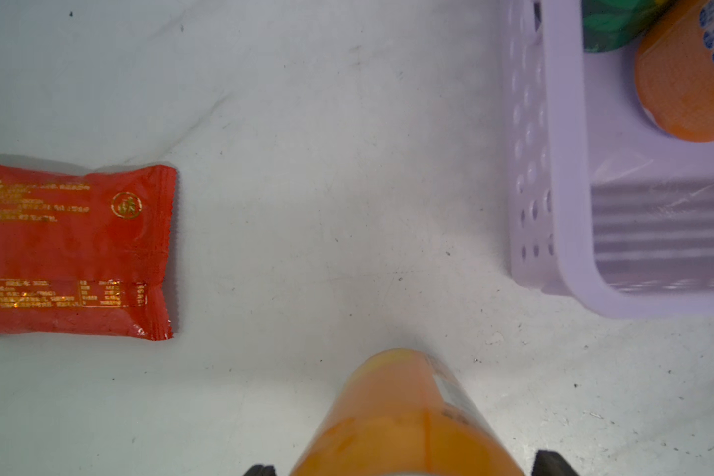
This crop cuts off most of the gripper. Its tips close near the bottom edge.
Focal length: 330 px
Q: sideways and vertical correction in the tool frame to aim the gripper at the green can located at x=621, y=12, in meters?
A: right 0.104 meters / up 0.123 meters
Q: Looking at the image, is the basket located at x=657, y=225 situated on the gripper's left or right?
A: right
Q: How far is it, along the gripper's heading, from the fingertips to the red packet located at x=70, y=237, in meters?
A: 0.087 meters
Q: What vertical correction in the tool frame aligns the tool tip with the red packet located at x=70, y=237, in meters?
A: up 0.037 meters
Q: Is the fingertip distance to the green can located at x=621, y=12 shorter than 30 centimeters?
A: yes
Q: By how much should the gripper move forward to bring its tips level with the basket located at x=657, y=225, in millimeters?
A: 101 millimeters
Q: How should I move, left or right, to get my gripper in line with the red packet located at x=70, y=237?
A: left
